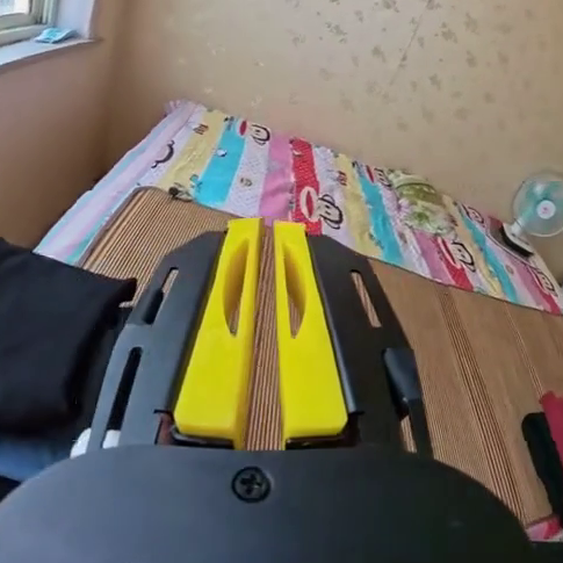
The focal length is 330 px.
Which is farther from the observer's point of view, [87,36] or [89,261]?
[87,36]

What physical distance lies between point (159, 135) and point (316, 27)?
74.4 cm

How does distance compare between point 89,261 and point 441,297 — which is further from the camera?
point 441,297

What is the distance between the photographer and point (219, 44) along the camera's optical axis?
1066 mm

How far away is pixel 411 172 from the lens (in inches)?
55.59

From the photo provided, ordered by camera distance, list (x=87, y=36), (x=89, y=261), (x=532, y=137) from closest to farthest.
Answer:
(x=89, y=261) → (x=87, y=36) → (x=532, y=137)

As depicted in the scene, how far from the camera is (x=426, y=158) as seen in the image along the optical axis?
1.358 m

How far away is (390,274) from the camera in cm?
86.4

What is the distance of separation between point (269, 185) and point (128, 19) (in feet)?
3.238

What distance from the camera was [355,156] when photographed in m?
1.375

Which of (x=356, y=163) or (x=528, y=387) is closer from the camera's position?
(x=528, y=387)

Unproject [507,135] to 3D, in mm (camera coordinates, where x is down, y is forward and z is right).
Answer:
(-652, 1236, 1099)

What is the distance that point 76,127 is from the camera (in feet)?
3.514

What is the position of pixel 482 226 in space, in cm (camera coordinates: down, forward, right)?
(-23.1, 138.7, 96.9)

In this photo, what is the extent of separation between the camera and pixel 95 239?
58.9 cm

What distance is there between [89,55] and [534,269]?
2.132 m

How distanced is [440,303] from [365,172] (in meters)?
0.713

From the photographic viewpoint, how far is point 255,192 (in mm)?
926

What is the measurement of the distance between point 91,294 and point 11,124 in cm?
84.1

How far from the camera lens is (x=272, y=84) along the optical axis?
3.854ft

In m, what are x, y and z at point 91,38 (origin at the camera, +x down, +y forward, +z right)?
(-0.885, 0.869, -0.726)

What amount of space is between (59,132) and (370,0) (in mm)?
1322

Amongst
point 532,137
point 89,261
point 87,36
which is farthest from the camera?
point 532,137
